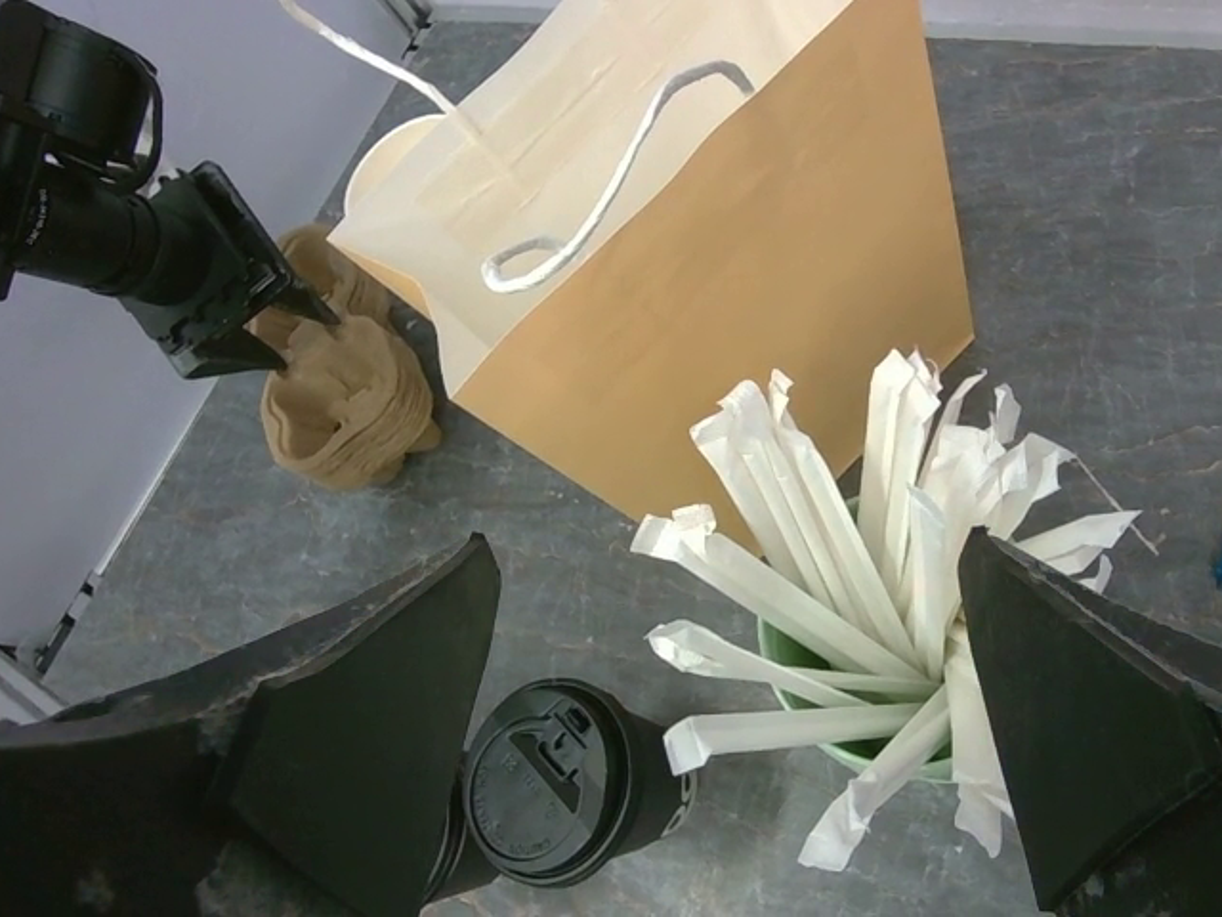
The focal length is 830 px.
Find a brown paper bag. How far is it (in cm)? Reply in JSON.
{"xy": [770, 258], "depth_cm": 32.2}
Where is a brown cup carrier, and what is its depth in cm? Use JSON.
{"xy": [342, 386], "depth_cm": 60.6}
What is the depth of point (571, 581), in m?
0.537
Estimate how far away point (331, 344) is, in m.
0.586
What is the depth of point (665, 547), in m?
0.293
